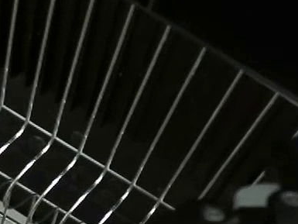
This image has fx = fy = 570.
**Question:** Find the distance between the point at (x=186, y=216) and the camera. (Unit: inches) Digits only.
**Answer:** 4.7

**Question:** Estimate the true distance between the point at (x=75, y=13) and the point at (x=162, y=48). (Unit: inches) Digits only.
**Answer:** 2.4

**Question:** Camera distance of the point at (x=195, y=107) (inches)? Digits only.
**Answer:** 14.8

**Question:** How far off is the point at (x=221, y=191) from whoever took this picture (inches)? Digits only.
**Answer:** 16.6

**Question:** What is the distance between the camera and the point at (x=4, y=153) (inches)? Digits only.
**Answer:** 20.0

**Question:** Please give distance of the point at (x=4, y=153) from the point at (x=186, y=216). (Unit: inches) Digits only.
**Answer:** 16.2

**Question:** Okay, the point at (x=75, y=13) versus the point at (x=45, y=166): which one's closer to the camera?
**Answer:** point at (x=75, y=13)

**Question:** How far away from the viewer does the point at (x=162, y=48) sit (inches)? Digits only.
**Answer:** 13.9

